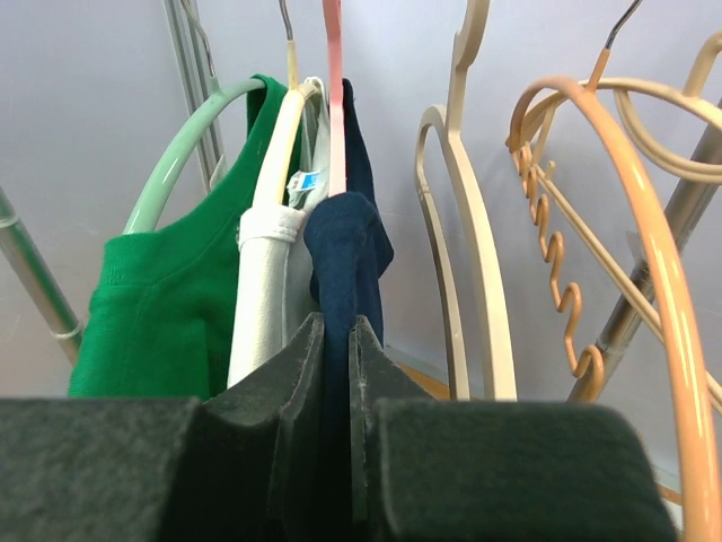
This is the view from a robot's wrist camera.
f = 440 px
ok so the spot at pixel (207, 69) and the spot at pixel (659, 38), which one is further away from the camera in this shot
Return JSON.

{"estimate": "spot at pixel (207, 69)"}

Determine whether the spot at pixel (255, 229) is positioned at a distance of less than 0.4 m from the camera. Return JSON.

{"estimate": true}

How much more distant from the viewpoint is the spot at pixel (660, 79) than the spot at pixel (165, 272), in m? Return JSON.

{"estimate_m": 0.193}

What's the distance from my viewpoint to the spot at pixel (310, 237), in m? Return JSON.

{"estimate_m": 0.156}

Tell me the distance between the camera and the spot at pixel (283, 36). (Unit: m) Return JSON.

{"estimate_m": 0.554}

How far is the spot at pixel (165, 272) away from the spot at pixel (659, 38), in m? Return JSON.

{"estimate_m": 0.424}

